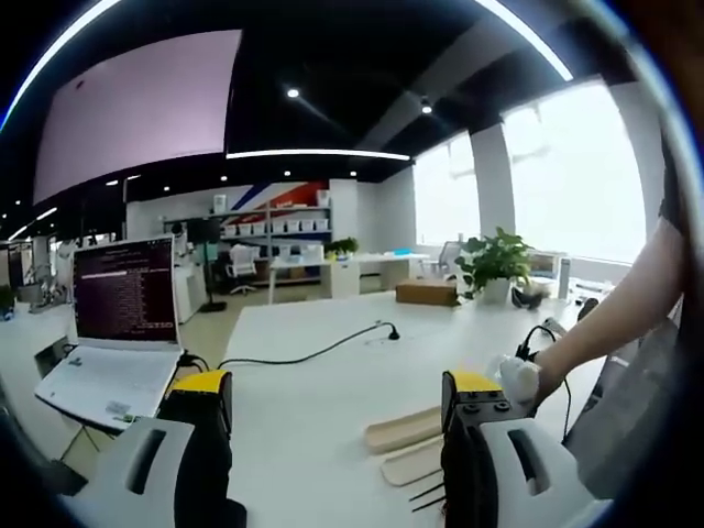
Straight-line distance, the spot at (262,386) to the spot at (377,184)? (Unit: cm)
Around 618.4 centimetres, point to point.
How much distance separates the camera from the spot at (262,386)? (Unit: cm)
Maybe 47.6 centimetres.
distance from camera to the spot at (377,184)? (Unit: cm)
The depth is 600.3 centimetres.
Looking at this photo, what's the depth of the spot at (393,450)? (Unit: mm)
Approximately 286 millimetres.
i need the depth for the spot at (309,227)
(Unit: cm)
546.2 centimetres, roughly.
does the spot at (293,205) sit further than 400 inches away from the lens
No
